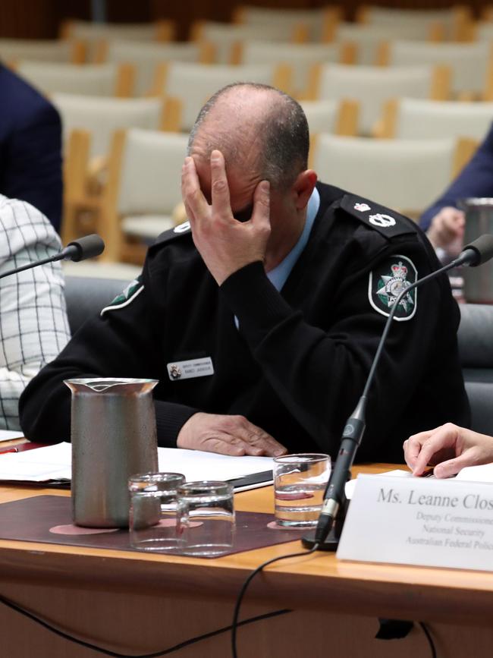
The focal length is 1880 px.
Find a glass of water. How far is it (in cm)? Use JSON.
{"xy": [299, 488], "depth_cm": 232.5}
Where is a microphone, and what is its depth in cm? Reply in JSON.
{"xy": [83, 248], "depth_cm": 269.5}
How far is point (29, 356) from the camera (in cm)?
327.9
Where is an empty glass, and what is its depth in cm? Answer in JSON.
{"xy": [155, 511], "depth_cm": 225.2}
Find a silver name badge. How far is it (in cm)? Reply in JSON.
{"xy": [190, 369], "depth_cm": 302.6}
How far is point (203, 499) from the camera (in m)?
2.216
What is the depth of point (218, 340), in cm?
296.7
